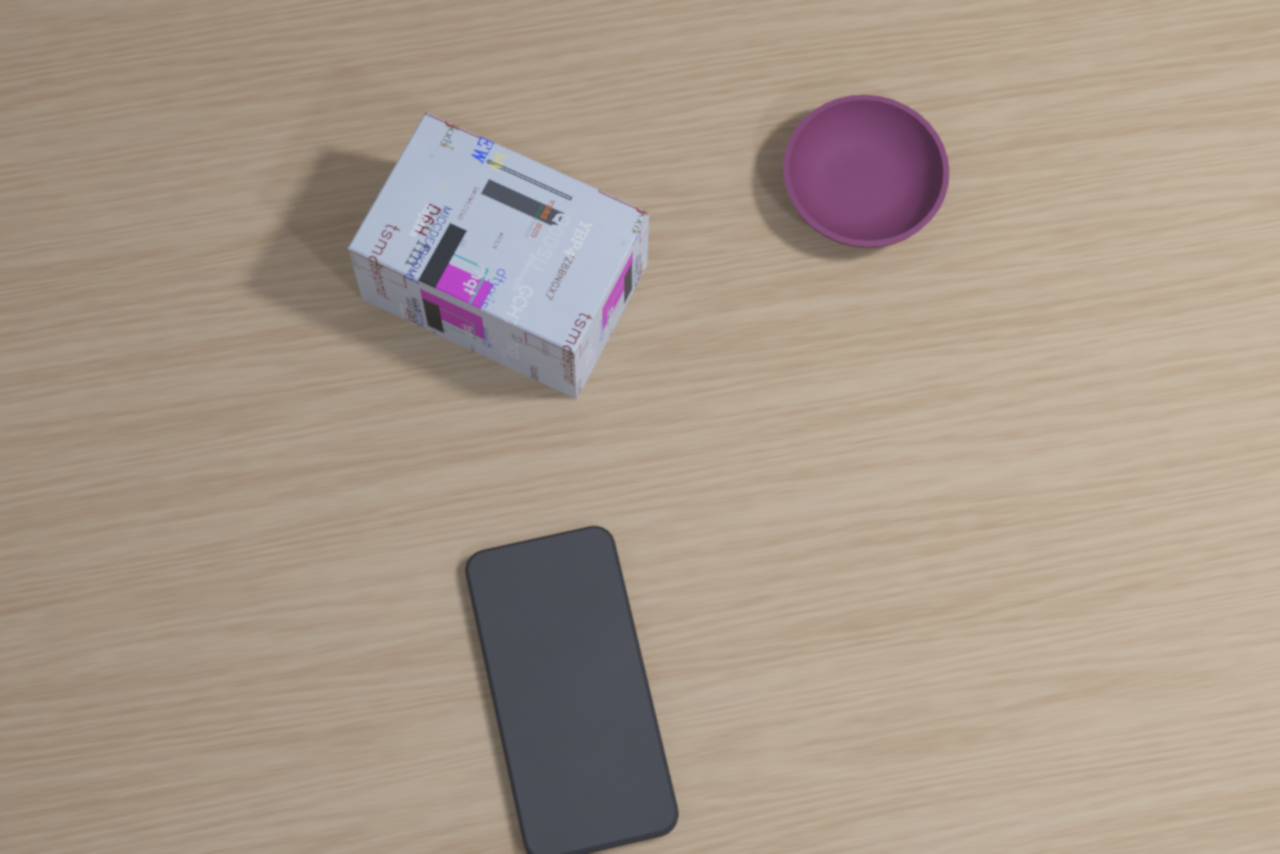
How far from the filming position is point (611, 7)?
1186mm

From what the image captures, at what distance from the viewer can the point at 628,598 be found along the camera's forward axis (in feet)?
3.54

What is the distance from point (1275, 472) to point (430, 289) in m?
0.41

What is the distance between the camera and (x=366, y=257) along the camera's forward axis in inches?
42.17

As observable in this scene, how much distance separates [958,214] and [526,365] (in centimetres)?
23.1

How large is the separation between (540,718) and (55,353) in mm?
300

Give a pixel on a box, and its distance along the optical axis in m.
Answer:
(500, 254), 1.070 m

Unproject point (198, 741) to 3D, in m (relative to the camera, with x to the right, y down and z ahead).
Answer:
(-0.204, 0.145, 1.063)

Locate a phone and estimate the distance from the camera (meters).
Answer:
(571, 693), 1.064 meters

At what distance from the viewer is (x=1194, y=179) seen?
115.8 cm

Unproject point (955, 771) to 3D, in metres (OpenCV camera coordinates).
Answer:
(0.145, 0.159, 1.062)

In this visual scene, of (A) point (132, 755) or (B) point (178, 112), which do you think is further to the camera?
(B) point (178, 112)

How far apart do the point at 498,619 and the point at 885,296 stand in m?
0.25

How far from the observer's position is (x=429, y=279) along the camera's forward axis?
3.498 feet

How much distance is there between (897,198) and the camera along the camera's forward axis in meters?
1.15

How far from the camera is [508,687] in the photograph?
1064mm

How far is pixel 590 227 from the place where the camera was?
1.07 meters
